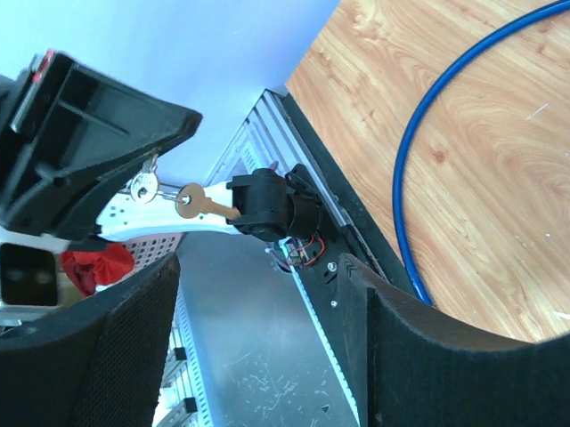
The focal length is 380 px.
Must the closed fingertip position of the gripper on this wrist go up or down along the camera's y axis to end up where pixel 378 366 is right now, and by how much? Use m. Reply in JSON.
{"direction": "down", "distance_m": 0.019}

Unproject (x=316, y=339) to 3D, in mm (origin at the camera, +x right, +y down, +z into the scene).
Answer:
(45, 182, 554)

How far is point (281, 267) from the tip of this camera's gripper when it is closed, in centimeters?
49.5

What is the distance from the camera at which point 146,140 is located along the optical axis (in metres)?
0.193

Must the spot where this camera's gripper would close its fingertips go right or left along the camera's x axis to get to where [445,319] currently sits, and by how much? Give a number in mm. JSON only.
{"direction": "right", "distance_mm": 45}

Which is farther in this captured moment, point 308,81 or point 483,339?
point 308,81

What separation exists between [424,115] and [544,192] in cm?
16.9

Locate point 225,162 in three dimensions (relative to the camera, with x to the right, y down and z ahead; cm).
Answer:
(-13.1, -11.3, 84.0)

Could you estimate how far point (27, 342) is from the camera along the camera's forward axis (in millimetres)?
60

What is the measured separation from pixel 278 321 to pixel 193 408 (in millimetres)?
313

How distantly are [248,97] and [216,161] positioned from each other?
0.169m

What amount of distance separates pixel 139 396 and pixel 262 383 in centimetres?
57.4

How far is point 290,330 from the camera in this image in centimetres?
59.8

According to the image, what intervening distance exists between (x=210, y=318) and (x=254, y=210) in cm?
38.8

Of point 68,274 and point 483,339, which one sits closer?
point 483,339

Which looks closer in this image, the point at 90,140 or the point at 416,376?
the point at 416,376

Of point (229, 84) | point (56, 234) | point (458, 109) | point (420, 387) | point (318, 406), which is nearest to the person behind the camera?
point (420, 387)

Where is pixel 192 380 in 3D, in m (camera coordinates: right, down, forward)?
(-0.194, 0.350, 0.797)

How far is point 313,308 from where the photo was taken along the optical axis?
569mm

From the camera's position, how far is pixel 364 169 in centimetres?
54.0

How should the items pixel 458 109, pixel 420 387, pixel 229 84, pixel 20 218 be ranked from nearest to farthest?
pixel 420 387, pixel 20 218, pixel 458 109, pixel 229 84

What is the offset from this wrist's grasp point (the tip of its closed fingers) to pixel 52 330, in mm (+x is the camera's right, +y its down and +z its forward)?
(-36, 4, -76)

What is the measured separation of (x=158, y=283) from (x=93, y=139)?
128 millimetres

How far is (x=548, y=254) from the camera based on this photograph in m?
0.358

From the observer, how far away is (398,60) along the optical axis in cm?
52.4

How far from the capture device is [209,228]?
1.654 ft

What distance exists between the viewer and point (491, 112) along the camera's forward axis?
418mm
